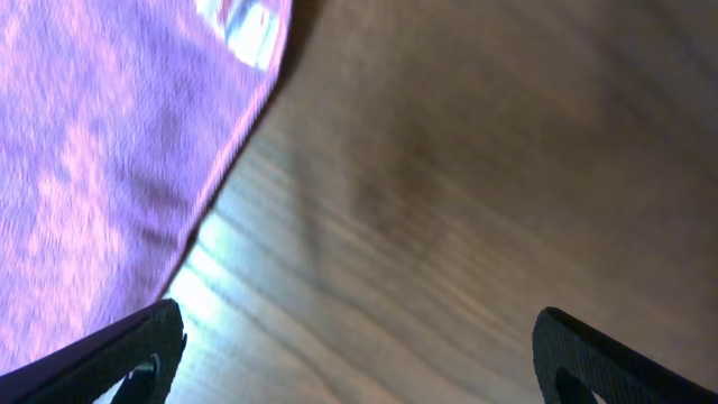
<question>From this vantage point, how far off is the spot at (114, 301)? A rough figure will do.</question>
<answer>17 centimeters.</answer>
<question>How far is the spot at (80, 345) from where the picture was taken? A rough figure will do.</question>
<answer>7 centimeters.</answer>
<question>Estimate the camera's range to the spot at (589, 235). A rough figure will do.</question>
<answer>17 centimeters.</answer>
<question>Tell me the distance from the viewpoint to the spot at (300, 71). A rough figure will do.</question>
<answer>15 centimeters.</answer>
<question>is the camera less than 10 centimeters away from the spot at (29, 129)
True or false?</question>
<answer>False.</answer>
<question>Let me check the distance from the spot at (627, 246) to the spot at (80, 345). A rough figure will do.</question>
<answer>21 centimeters.</answer>
